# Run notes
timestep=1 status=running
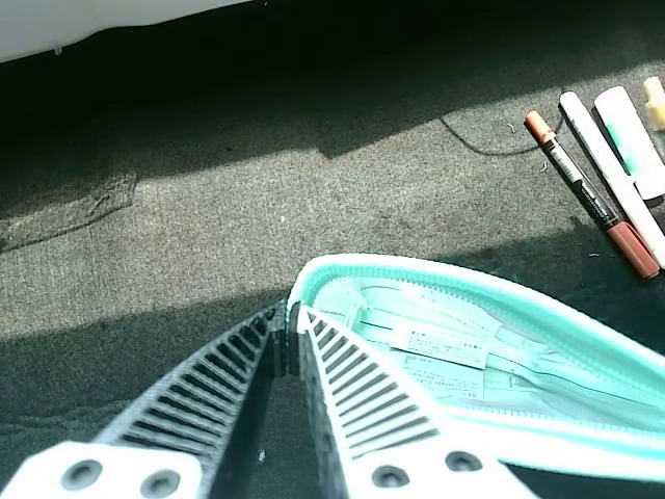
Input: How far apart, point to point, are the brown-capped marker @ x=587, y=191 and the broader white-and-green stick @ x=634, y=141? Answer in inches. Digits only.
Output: 1.4
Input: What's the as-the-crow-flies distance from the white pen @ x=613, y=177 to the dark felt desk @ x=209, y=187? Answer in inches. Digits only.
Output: 9.0
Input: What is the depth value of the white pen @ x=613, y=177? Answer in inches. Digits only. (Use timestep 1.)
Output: 10.4
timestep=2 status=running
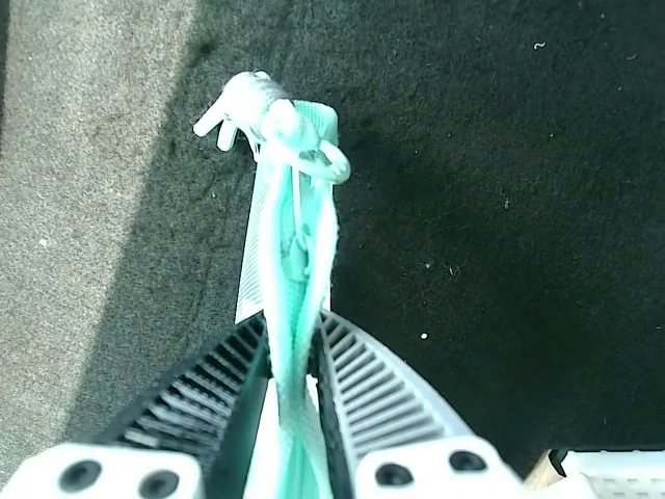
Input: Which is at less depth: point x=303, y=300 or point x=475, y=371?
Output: point x=303, y=300
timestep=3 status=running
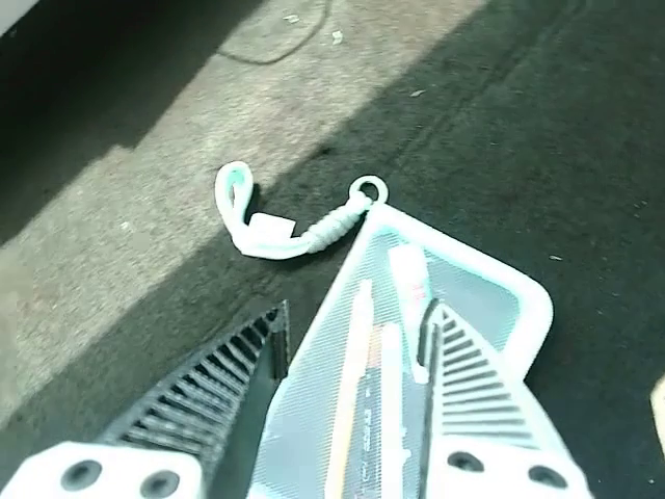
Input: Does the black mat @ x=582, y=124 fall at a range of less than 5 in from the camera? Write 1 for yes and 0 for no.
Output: 0
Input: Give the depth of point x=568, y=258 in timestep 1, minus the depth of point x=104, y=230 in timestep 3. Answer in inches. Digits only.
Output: -1.7
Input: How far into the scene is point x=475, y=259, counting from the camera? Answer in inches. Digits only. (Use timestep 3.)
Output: 11.1
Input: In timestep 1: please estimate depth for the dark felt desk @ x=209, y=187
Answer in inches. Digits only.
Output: 10.9
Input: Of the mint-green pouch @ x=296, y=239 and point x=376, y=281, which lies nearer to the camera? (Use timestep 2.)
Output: mint-green pouch @ x=296, y=239
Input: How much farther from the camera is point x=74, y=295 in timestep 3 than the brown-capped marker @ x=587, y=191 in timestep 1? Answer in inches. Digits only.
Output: 1.6
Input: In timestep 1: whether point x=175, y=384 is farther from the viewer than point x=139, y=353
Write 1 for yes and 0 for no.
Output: 0
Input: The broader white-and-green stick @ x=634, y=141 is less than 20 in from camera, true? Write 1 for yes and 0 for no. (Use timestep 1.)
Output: 1
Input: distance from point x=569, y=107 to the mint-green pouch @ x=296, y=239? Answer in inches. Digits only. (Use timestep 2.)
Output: 6.1
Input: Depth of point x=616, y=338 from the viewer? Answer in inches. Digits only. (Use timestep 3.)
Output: 10.7
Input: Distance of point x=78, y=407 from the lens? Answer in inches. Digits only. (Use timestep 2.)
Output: 11.3
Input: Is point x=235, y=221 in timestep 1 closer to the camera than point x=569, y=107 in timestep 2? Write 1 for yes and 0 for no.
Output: 0
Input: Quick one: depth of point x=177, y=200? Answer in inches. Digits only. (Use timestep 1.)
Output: 10.9
